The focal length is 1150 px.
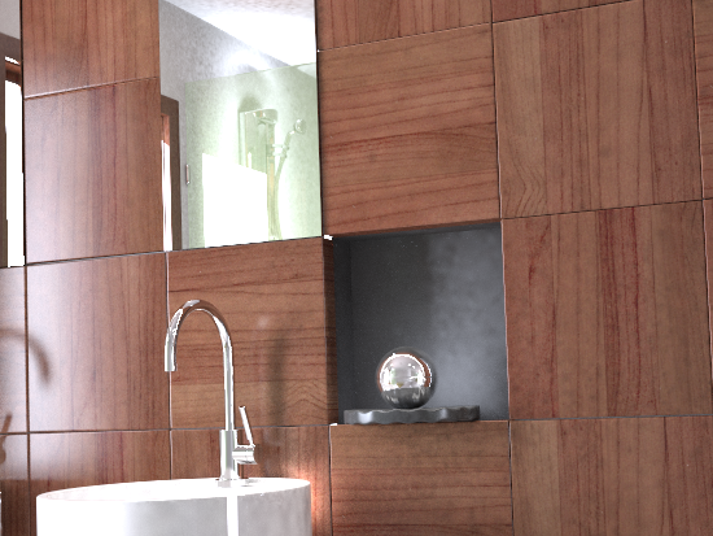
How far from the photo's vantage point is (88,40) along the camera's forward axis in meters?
2.20

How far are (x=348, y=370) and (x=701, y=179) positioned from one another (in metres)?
0.69

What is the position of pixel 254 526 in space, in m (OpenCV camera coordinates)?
(-0.14, 0.37, 1.63)

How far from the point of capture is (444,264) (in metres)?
1.98

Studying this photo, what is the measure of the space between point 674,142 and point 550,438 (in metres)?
0.49

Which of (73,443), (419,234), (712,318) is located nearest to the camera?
(712,318)

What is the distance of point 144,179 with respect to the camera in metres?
2.12

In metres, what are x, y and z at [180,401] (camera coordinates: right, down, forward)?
(-0.31, 0.24, 2.05)

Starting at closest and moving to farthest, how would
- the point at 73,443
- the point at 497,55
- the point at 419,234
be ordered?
the point at 497,55 < the point at 419,234 < the point at 73,443

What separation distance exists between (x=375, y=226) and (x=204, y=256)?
1.10ft

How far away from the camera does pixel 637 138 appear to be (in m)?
1.74

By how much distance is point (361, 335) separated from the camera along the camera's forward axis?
204 centimetres

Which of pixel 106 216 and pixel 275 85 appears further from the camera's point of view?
pixel 106 216

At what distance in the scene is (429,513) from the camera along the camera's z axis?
183 centimetres

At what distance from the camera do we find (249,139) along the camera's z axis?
6.66 feet

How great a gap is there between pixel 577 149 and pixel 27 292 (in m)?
1.08

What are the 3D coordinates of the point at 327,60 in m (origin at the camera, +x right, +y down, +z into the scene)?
(-0.05, -0.35, 1.98)

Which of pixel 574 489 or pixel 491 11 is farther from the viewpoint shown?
pixel 491 11

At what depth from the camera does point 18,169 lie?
2244 mm

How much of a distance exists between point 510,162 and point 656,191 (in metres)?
0.24

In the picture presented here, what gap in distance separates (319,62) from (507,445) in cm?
72

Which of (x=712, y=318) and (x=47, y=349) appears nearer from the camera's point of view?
(x=712, y=318)

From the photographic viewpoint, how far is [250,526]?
1627 millimetres
